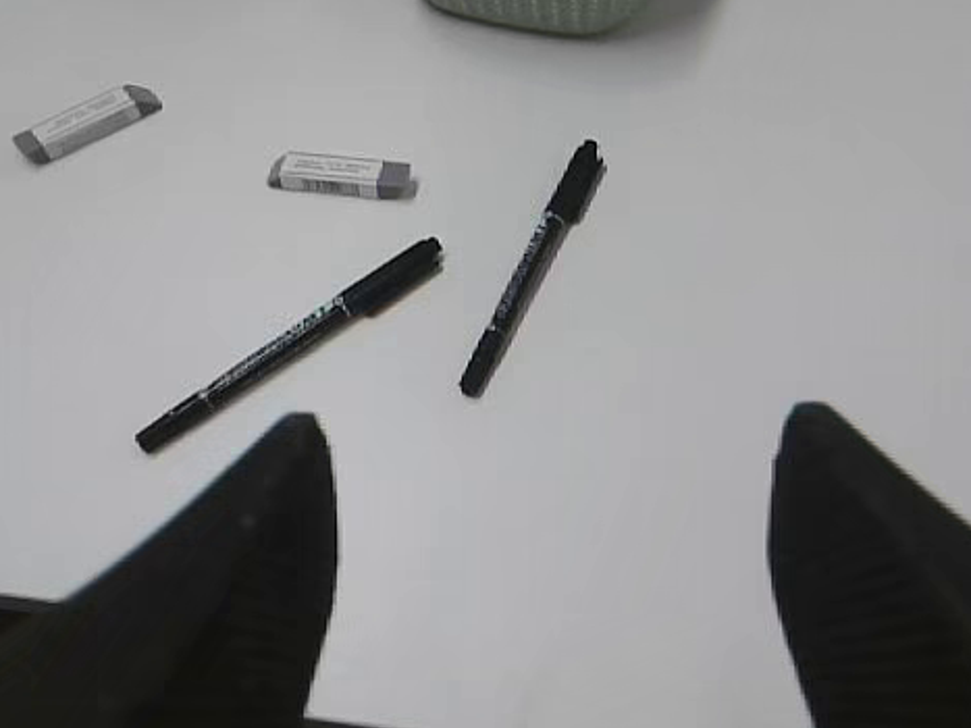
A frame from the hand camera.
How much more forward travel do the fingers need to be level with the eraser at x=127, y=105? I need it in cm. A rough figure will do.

Counting only the direction the gripper points, the eraser at x=127, y=105 is ahead of the jaw tips by 37cm.

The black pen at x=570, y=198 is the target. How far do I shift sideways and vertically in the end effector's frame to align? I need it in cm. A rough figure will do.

The sideways and vertical offset from the gripper's axis to the black pen at x=570, y=198 is 1cm to the right and 8cm down.

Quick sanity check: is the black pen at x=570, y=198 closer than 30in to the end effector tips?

yes

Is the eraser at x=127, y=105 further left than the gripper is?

yes

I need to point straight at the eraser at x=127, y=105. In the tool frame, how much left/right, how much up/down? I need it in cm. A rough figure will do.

The sideways and vertical offset from the gripper's axis to the eraser at x=127, y=105 is 19cm to the left and 5cm down.

